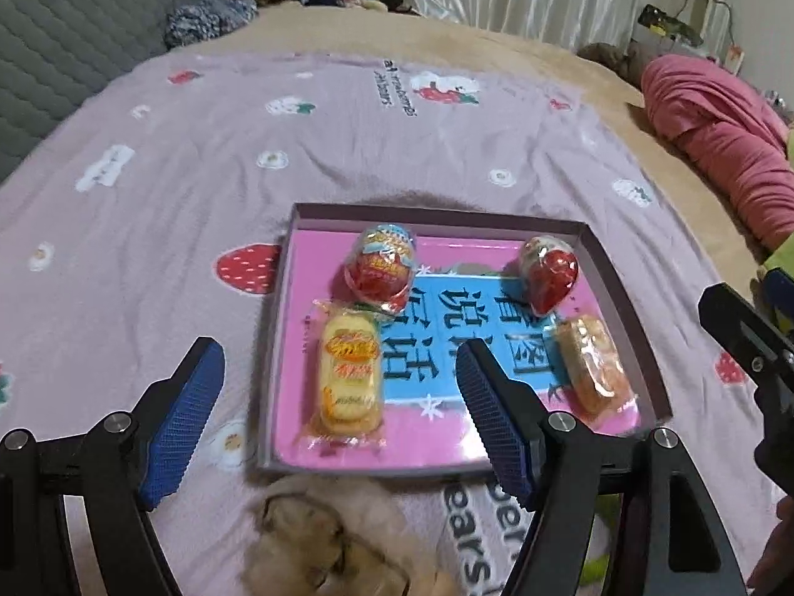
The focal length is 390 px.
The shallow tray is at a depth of 35.5 cm.
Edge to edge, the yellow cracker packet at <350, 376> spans 4.2 cm.
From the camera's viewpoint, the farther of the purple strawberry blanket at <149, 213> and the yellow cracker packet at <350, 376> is the purple strawberry blanket.
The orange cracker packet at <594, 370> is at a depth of 23.3 cm.
